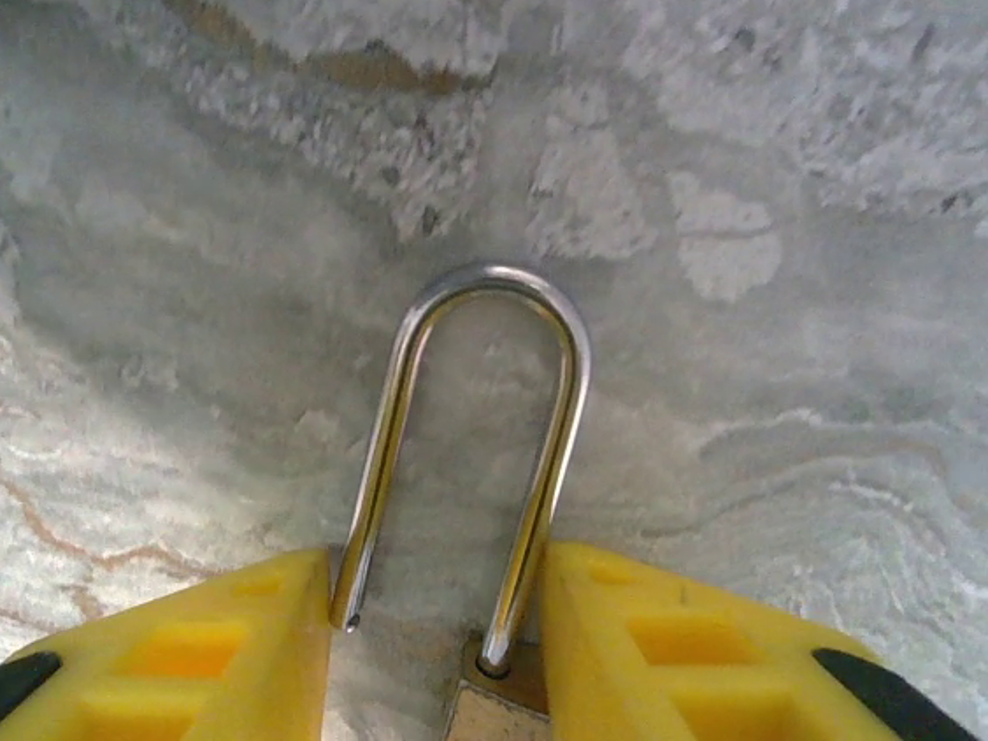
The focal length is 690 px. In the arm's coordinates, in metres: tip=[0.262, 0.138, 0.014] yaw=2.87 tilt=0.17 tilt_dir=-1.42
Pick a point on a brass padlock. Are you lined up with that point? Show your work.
Brass padlock: at (488, 717)
Going straight down, the gripper lands at: (437, 567)
Error right in the image ≈ 0.007 m
Error up in the image ≈ -0.023 m
Image right, in the arm's axes = (cos(yaw), sin(yaw)) = (cos(2.87), sin(2.87)) = (-0.963, 0.268)
Image up, in the arm's axes = (-sin(yaw), cos(yaw)) = (-0.268, -0.963)
Move = error right × image right + error up × image up = 0.007 × (-0.963, 0.268) + (-0.023) × (-0.268, -0.963) = (-0.001, 0.024) m
Goal = tip + move = (0.262, 0.138) + (-0.001, 0.024) = (0.261, 0.162) m
Distance to move = √((-0.001)² + 0.024²) = 0.024 m
Lined up (within 0.02 m)? 0.024 ≥ 0.02, so no
